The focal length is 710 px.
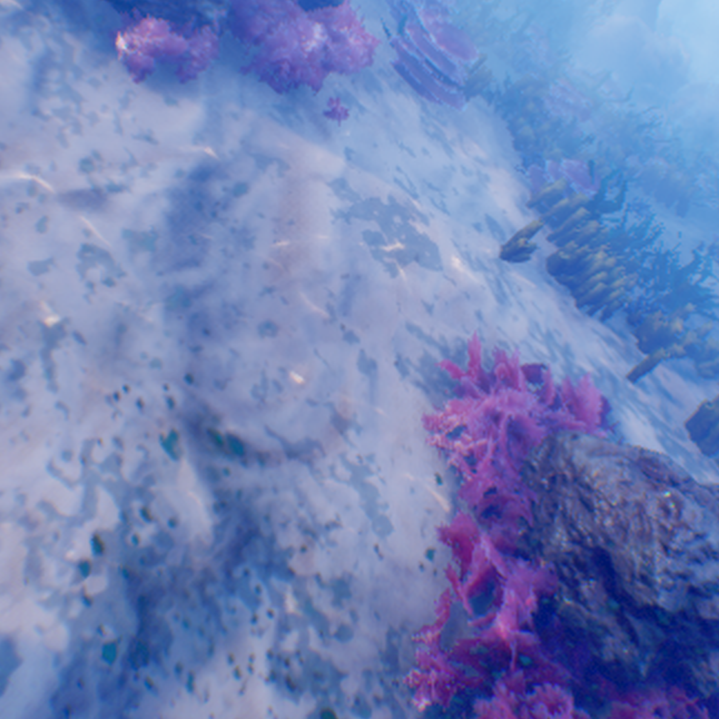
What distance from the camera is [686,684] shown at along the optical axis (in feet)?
18.6

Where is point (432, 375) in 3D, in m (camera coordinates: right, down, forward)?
(0.71, 0.10, 6.88)

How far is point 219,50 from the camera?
718 centimetres

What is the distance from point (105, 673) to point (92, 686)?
9cm

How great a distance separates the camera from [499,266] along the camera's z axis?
8.76 m

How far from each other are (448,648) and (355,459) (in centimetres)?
149

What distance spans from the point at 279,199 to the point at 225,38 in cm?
231

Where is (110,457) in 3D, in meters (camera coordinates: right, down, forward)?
(-1.64, 0.60, 5.00)

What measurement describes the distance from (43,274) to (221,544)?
2397mm

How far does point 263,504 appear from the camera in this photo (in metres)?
5.39

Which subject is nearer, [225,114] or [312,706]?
[312,706]

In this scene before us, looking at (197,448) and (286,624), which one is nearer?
(286,624)

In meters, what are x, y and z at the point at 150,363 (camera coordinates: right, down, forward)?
(-1.57, -0.01, 5.55)

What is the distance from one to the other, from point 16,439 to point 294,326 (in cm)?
245

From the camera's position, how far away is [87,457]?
491 centimetres

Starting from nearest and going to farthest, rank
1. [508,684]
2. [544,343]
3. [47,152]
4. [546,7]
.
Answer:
[508,684] → [47,152] → [544,343] → [546,7]

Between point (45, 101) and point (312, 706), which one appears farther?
point (45, 101)

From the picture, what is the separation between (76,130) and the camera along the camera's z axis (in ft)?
20.8

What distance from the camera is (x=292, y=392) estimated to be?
19.9ft

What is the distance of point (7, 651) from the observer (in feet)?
13.5

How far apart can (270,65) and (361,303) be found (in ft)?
10.1

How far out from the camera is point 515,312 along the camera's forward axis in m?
8.30

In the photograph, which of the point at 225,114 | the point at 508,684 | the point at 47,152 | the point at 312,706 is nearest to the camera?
the point at 312,706
